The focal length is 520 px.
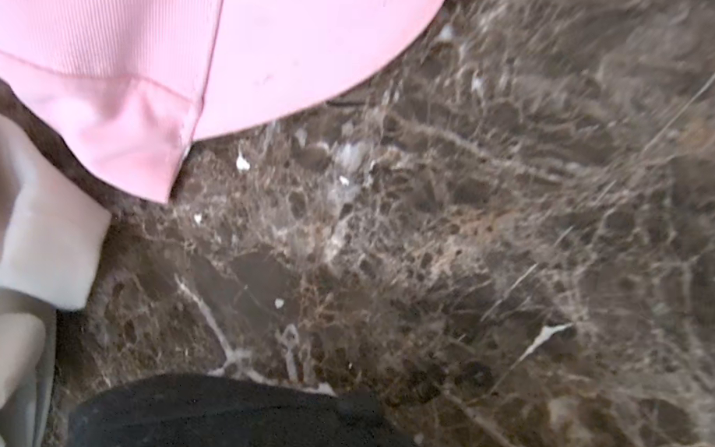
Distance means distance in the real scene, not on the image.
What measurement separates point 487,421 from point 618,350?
4.6 centimetres

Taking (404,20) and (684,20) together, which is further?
(404,20)

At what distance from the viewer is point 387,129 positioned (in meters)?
0.19

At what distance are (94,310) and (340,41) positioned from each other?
0.563ft

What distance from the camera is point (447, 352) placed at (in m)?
0.17

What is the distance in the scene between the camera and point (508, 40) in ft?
0.57

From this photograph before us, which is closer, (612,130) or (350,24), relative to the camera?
(612,130)

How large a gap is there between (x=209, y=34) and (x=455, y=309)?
0.417 feet

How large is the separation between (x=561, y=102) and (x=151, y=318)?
7.52 inches

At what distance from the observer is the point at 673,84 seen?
147 mm

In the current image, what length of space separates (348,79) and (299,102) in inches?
0.87

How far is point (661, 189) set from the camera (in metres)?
0.14

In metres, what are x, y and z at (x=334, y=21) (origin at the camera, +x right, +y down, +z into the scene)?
(-0.007, -0.063, 0.186)

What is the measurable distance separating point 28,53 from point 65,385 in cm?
15.2

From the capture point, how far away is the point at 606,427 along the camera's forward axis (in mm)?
145

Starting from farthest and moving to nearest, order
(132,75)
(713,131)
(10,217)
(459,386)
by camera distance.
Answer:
(10,217) → (132,75) → (459,386) → (713,131)

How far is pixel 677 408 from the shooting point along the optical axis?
0.448 ft

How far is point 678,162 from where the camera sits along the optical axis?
144 mm

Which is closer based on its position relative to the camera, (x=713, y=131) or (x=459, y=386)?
(x=713, y=131)

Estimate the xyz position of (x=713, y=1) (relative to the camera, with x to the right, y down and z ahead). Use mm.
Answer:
(100, -58, 144)

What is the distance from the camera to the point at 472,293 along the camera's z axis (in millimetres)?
169

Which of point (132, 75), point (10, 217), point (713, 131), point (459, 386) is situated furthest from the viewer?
point (10, 217)

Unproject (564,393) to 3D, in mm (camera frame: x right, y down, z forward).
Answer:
(64, 49, 151)
